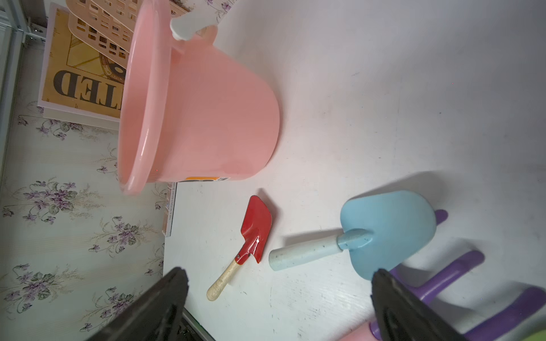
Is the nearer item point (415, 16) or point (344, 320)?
point (415, 16)

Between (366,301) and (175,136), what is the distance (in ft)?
0.82

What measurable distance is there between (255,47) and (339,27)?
0.19 m

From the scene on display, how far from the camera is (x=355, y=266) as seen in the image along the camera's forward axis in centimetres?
19.4

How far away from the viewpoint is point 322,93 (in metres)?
0.26

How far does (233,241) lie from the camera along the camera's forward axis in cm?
38.1

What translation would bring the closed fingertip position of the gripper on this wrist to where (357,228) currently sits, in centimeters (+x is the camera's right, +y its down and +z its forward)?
(8.8, 0.9, 11.1)

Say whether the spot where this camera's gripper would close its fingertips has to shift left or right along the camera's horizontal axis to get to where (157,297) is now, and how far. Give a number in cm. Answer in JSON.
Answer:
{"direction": "left", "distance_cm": 4.8}

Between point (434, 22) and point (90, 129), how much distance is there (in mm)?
867

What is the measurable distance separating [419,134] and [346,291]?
17.1cm

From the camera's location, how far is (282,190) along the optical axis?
0.29 meters

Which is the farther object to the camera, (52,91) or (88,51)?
(88,51)

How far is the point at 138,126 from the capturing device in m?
0.31

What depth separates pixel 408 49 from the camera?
18.8 centimetres

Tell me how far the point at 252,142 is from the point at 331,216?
0.14 metres

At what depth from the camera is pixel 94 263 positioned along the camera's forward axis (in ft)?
1.95

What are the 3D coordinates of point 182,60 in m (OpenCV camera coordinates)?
(-0.086, -0.094, 0.178)

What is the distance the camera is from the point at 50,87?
0.45 metres

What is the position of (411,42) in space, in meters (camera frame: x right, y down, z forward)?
(0.133, -0.116, 0.187)

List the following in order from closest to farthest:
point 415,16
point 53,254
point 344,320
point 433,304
point 433,304 → point 415,16 → point 344,320 → point 53,254

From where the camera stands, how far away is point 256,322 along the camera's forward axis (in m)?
0.32

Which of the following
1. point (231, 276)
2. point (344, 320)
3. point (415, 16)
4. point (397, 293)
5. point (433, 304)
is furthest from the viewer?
point (231, 276)

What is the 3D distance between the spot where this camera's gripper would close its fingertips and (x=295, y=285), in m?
0.20

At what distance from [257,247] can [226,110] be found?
0.675ft

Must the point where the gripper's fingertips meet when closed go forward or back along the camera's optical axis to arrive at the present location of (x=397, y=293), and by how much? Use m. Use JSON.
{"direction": "back", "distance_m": 0.021}

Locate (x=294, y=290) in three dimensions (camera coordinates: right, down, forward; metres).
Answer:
(0.027, 0.156, 0.265)

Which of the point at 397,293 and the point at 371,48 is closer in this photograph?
the point at 397,293
